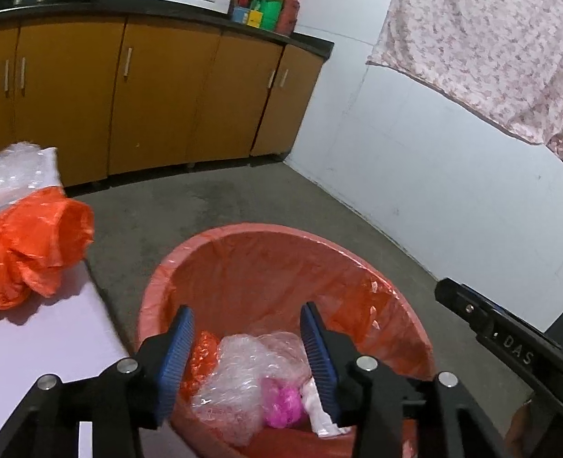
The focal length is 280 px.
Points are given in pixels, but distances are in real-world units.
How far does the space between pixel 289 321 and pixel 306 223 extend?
0.976 m

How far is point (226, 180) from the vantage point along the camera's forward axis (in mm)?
1423

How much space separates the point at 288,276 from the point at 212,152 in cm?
114.0

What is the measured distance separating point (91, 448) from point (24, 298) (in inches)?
4.04

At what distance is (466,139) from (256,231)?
4.271ft

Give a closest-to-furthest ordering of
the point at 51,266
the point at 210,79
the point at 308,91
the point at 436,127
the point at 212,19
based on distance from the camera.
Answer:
the point at 51,266
the point at 212,19
the point at 210,79
the point at 436,127
the point at 308,91

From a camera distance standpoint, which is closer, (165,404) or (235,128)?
(165,404)

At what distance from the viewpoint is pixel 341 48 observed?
4.508 ft

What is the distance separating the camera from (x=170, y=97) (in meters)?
0.987

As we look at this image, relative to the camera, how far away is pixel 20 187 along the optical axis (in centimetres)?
12.7

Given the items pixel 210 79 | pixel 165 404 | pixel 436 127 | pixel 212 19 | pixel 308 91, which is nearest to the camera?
pixel 165 404

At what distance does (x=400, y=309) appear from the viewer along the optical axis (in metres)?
0.298

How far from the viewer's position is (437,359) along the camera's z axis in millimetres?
905

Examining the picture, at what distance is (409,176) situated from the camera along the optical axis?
53.45 inches

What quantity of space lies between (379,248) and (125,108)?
1.322m

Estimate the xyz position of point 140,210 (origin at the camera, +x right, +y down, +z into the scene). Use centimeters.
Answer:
(-55.1, -7.6, 101.4)

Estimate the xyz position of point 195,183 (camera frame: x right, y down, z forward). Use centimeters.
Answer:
(-40.6, -22.0, 129.8)

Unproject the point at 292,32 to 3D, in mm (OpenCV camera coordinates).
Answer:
(112, -1274, 1518)

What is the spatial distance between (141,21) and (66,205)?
979 millimetres

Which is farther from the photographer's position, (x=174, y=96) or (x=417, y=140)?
(x=417, y=140)

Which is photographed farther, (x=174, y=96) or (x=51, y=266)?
(x=174, y=96)

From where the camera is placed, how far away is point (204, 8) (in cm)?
126.2

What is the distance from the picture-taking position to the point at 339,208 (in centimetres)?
161.3
